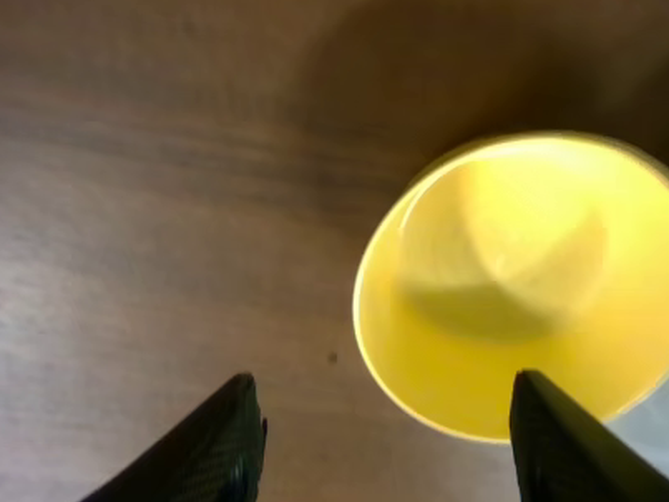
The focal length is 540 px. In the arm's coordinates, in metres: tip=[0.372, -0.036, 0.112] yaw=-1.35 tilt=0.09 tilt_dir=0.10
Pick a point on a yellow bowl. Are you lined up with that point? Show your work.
Yellow bowl: pixel (540, 263)
Where the gripper would land: (387, 181)
Offset right in the picture: about 0.064 m
Offset up in the picture: about -0.036 m
Picture right, in the arm's axes = (cos(yaw), sin(yaw)) = (cos(-1.35), sin(-1.35)) = (0.219, -0.976)
Picture up, in the arm's axes = (-sin(yaw), cos(yaw)) = (0.976, 0.219)
Move = offset right * picture right + offset up * picture up = 0.064 * (0.219, -0.976) + (-0.036) * (0.976, 0.219) = (-0.021, -0.070) m
New position = tip + move = (0.372, -0.036) + (-0.021, -0.070) = (0.351, -0.106) m
Length of the move = sqrt((-0.021)^2 + (-0.070)^2) = 0.073 m
Lined up (within 0.02 m)? 0.073 >= 0.02, so no
